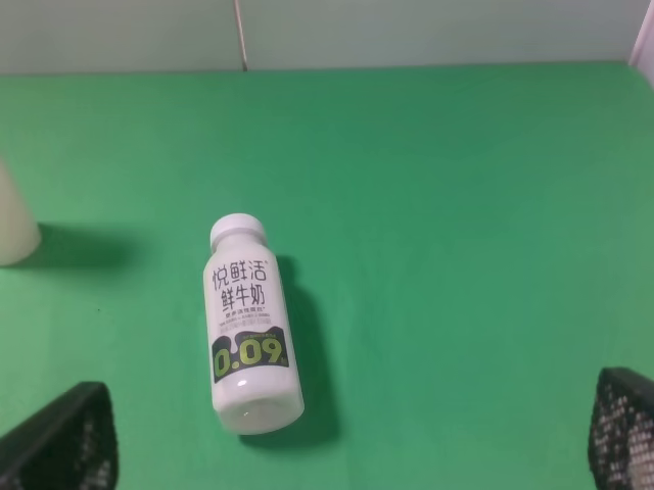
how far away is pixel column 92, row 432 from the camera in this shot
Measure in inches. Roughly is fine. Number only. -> 4
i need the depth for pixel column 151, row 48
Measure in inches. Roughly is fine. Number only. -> 26
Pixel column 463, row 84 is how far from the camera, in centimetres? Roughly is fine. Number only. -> 66
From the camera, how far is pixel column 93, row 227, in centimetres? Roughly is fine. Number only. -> 51
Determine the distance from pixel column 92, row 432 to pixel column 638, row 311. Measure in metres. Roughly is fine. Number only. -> 0.44
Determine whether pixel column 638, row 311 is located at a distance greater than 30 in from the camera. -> Nope.
